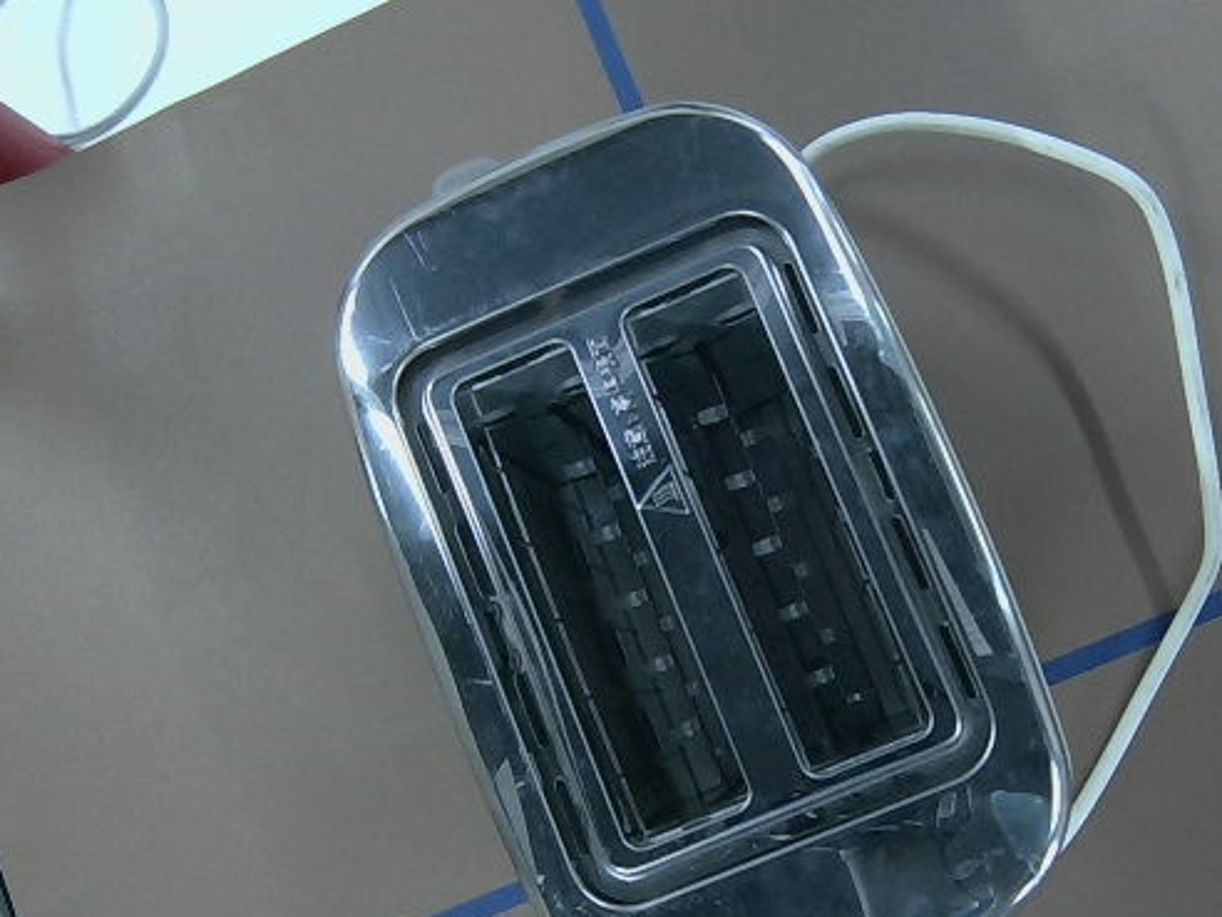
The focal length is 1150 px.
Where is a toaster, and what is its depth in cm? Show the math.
Location: (704, 667)
Endpoints: (441, 678), (954, 464)
Size in the image = √((954 - 441)² + (678 - 464)²) = 556 px
Actual size ≈ 15.4 cm
Distance from the camera = focal length × actual size / size in the image = 1150 × 15.4 / 556 = 31.9 cm
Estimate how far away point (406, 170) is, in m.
0.529
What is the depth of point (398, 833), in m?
0.508
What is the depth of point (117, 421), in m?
0.534
